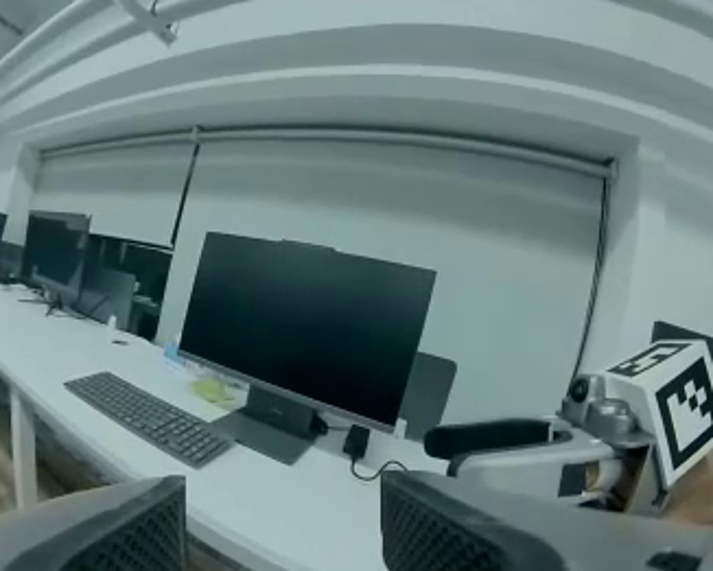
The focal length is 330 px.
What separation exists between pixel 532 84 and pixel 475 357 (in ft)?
3.029

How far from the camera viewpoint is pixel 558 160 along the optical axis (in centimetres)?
110.0

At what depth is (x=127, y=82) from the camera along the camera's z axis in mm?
1360

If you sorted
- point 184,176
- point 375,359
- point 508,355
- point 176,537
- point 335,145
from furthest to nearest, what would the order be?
point 184,176 → point 335,145 → point 508,355 → point 375,359 → point 176,537

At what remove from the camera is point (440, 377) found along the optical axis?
0.890 meters

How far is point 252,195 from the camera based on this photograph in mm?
1385

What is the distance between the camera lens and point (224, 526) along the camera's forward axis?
364mm

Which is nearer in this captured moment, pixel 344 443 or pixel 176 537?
pixel 176 537

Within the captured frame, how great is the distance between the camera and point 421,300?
2.096 feet

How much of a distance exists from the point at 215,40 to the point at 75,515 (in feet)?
5.362

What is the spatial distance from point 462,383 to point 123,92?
2211 mm

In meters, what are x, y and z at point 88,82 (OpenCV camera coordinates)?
(-1.446, -1.231, 1.354)

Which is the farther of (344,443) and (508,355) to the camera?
(508,355)

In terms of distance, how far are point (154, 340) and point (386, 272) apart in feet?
4.395

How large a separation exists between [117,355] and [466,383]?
119.4 centimetres

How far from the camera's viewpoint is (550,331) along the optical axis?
1091 millimetres

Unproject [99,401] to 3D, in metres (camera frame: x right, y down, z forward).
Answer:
(-0.541, 0.245, 0.539)

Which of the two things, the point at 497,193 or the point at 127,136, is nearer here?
the point at 497,193

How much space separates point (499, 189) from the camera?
116.7 centimetres

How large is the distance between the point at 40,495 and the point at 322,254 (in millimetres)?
1580

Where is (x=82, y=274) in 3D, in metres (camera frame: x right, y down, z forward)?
(-1.108, -0.070, 1.061)

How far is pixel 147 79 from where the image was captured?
1.341 m

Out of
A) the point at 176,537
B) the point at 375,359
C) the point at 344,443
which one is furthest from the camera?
the point at 344,443
